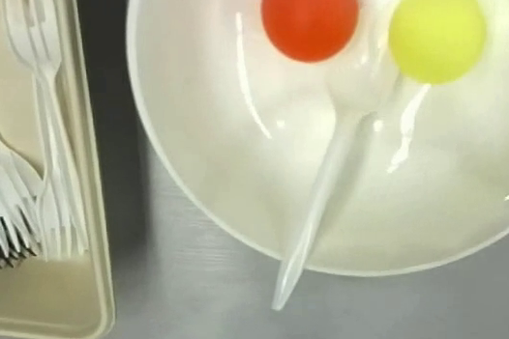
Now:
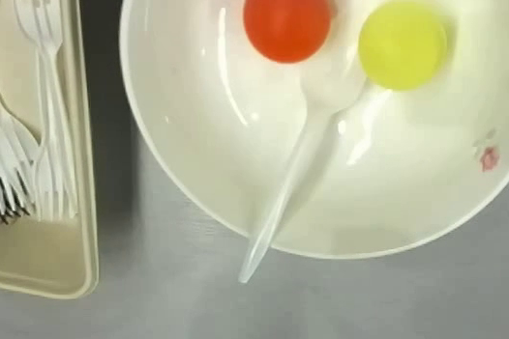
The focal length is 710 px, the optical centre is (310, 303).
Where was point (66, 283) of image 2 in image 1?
[80, 325]
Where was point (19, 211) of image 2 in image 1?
[25, 252]
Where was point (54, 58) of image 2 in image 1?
[53, 81]
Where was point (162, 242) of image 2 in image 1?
[180, 274]
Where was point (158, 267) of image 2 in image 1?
[177, 300]
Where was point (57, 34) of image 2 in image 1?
[55, 54]
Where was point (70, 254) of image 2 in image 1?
[82, 293]
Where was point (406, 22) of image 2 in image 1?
[443, 7]
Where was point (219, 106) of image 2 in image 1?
[237, 119]
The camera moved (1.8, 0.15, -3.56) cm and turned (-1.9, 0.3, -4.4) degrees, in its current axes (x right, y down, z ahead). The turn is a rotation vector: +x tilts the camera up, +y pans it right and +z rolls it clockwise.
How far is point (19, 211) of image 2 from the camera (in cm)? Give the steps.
In image 1: (25, 252)
Lens distortion: small
Without the rotation = (25, 252) rotated by (1.9, -0.3, 4.4) degrees = (25, 206)
Disparity in x = 25 - 19 = 6 px, too small to triangulate
Depth by eye ≈ 43.4 cm
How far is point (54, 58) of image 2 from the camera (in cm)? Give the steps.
In image 1: (53, 81)
Lens distortion: small
Without the rotation = (53, 81) rotated by (1.9, -0.3, 4.4) degrees = (65, 35)
Disparity in y = 35 - 58 = -23 px
Pixels from centre = 35 - 303 = -268 px
Depth = (focal length * move down - pixels from centre * move ahead) / disparity = (710 * 0.15 - (-268) * (-3.56)) / (-23) = (106.5 - 954.08) / (-23) = -847.58 / (-23) = 36.9 cm
